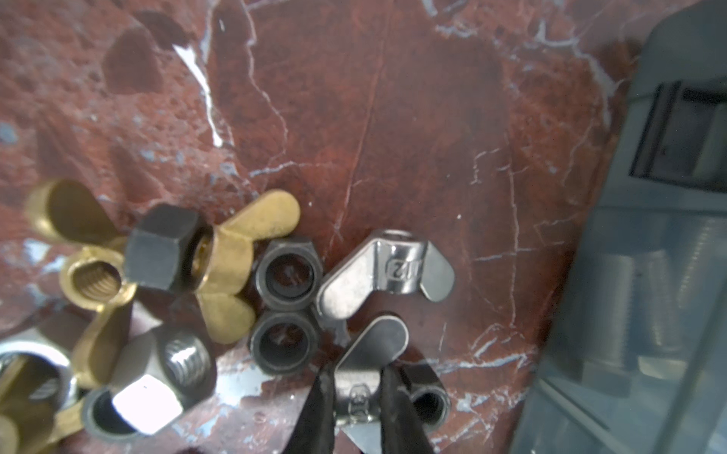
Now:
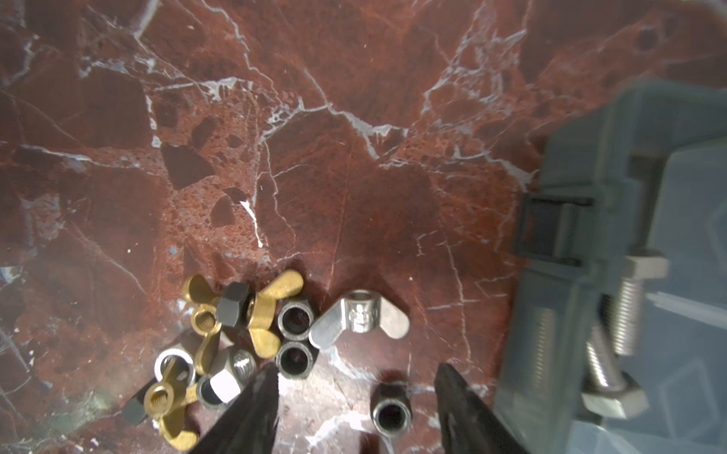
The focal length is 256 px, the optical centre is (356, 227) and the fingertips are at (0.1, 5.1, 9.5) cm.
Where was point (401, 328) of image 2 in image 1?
[445, 286]
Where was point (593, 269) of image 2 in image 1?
out of view
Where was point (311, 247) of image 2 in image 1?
[314, 155]
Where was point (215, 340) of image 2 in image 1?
[121, 318]
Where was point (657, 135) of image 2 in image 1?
out of view
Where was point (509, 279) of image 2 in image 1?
[569, 223]
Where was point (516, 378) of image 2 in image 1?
[582, 344]
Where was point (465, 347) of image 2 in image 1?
[510, 309]
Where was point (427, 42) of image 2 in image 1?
out of view
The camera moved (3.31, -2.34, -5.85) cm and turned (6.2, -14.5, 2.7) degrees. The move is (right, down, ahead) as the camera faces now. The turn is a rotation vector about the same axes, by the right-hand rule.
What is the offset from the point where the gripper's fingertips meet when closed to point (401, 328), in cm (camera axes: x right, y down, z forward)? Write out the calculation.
In image 1: (445, 286)
Lens distortion: small
Without the rotation = (445, 286) rotated by (-6.2, 14.5, -2.7) degrees = (535, 320)
Shift in x = 535 - 401 = 134 px
Pixels from centre = 535 - 356 = 179 px
Depth = (focal length * move right - pixels from centre * move ahead) / shift = (256 * 3.31 - 179 * (-5.85)) / 134 = (847.36 - (-1047.15)) / 134 = 1894.51 / 134 = 14.1 cm
Right of the camera ≈ 2.5 cm
Down from the camera ≈ 5.2 cm
From the fingertips = (right, down, depth) - fingertips = (2.5, 5.2, 14.1) - (0.1, 5.1, 9.5) = (2.4, 0.1, 4.6) cm
If I closed now, would that point be between the fingertips? no
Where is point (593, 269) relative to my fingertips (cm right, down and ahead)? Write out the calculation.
In image 1: out of view, so can't triangulate
Depth ≈ 9.6 cm
Right of the camera = (x - centre x) * depth / focal length = (593 - 356) * 9.6 / 256 = 8.9 cm
Down from the camera = (y - centre y) * depth / focal length = (269 - 227) * 9.6 / 256 = 1.6 cm
From the fingertips = (right, down, depth) - fingertips = (8.9, 1.6, 9.6) - (0.1, 5.1, 9.5) = (8.8, -3.5, 0.1) cm
If I closed now, would that point be between the fingertips? no
